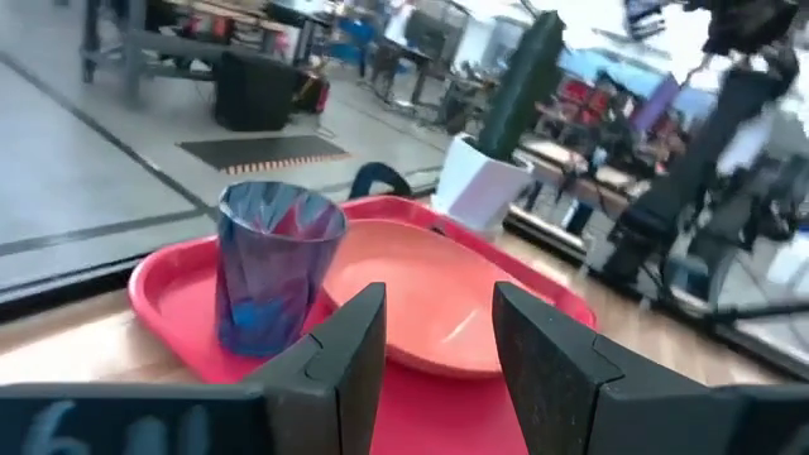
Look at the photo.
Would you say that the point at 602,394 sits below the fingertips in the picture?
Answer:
Yes.
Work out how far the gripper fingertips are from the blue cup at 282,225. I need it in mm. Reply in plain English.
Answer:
The blue cup at 282,225 is located 243 mm from the end effector's fingertips.
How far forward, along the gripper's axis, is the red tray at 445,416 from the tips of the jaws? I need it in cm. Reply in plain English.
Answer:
The axial distance from the jaws to the red tray at 445,416 is 15.9 cm.
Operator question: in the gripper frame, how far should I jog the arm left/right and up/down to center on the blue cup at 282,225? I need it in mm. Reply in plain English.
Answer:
To center the blue cup at 282,225 on the tool axis, the gripper moves 110 mm left and 51 mm down.
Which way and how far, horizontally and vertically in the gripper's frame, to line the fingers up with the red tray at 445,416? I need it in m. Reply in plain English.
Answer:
The in-plane displacement from the gripper axis to the red tray at 445,416 amounts to 0.019 m right and 0.194 m down.
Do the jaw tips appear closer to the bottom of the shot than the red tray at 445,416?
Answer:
No.
